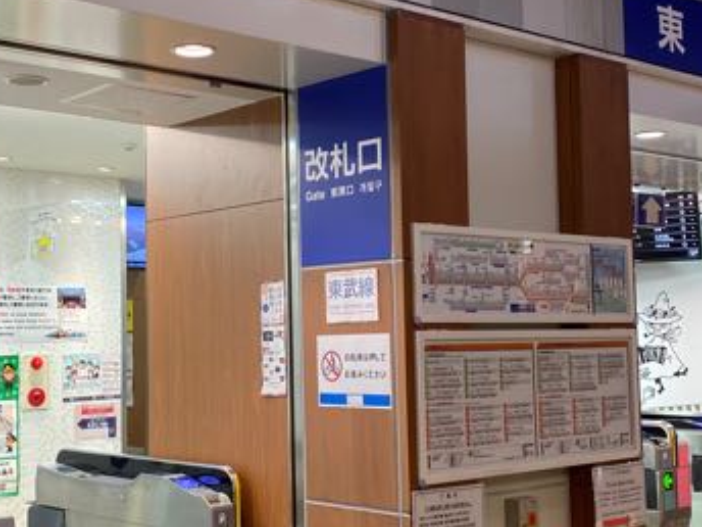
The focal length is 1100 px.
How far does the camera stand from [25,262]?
7325mm

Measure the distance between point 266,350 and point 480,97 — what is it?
1384mm

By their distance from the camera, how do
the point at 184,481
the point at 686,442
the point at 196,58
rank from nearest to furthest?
the point at 196,58 → the point at 184,481 → the point at 686,442

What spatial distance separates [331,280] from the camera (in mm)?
4295

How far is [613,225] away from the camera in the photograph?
4.97 m

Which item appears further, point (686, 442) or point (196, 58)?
point (686, 442)

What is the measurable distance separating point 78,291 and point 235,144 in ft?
10.3

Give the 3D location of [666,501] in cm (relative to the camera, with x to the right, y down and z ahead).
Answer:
(193, 146, 685)

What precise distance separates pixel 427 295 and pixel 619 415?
1329 millimetres

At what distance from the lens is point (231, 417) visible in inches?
190

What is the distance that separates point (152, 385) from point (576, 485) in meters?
2.06

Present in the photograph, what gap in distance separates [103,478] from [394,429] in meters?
1.81

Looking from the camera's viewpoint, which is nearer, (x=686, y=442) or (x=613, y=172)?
(x=613, y=172)

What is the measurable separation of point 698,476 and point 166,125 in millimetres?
4501

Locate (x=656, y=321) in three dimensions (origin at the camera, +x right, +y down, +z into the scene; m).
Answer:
(2.49, 0.48, 9.14)

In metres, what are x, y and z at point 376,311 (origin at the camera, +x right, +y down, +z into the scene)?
(0.09, 0.18, 4.10)

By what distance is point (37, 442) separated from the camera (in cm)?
734

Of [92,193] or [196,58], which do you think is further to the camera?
[92,193]

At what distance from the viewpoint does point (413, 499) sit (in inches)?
157

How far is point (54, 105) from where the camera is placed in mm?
4691

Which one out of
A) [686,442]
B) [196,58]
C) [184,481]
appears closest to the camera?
[196,58]

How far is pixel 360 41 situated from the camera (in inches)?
162

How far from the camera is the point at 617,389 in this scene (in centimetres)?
491
